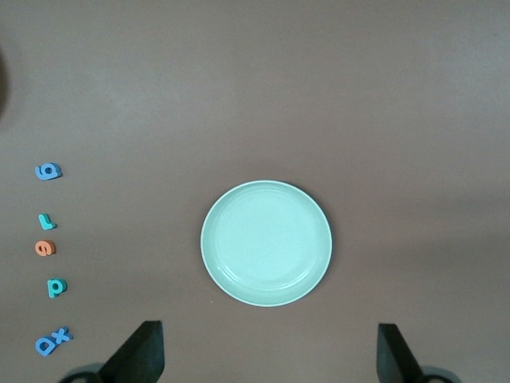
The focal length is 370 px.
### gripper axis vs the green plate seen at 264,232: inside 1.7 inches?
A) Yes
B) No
B

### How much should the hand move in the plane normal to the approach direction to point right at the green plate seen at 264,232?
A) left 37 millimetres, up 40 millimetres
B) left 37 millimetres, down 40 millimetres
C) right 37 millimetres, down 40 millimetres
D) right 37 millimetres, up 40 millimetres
B

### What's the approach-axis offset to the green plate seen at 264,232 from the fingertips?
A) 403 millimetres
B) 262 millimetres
A

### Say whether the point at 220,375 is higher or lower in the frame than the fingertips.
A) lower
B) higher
A

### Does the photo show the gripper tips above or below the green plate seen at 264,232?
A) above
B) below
B

